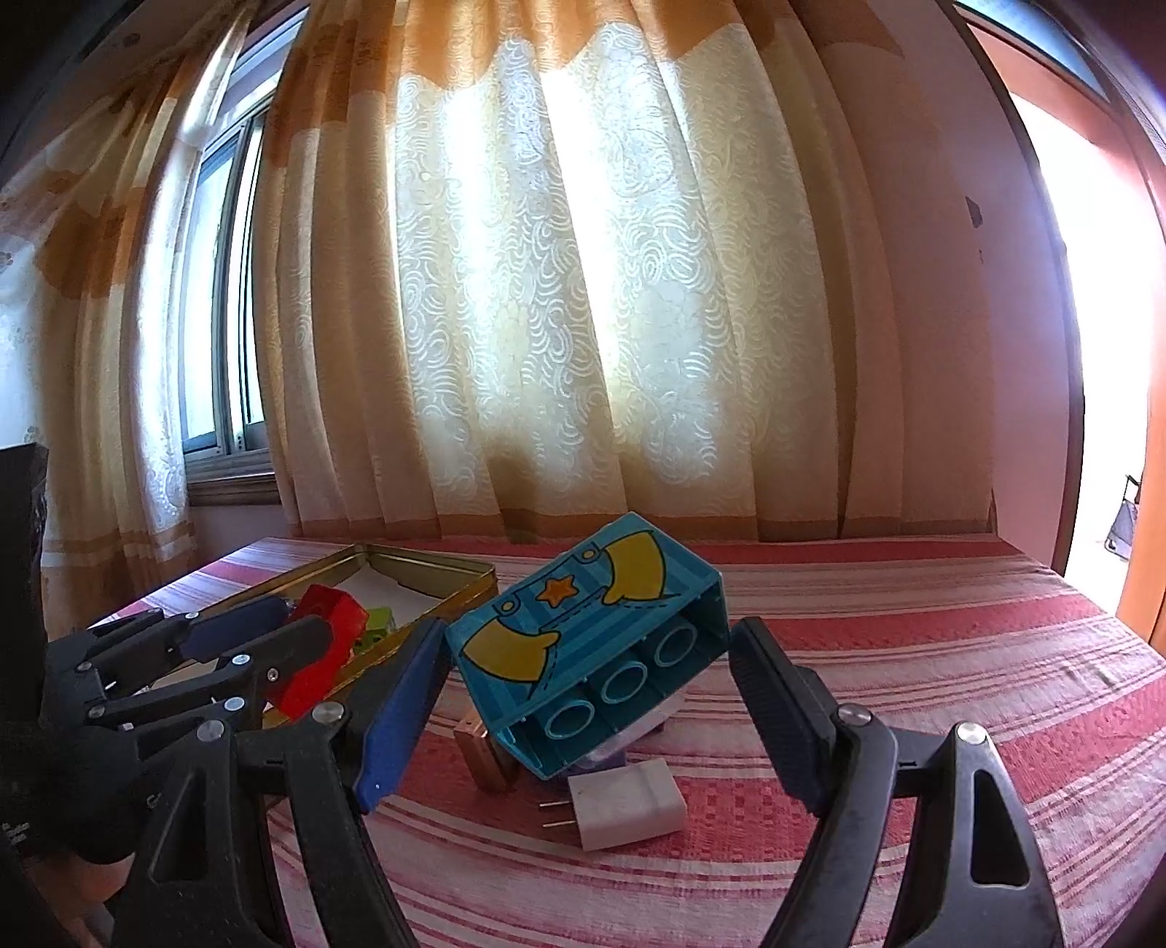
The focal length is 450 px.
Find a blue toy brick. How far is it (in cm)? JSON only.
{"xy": [621, 620], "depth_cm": 9.9}
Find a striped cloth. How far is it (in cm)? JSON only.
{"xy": [937, 633], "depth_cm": 27.0}
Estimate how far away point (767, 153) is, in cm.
36.5
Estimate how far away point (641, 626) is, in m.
0.10
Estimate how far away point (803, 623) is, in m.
0.33
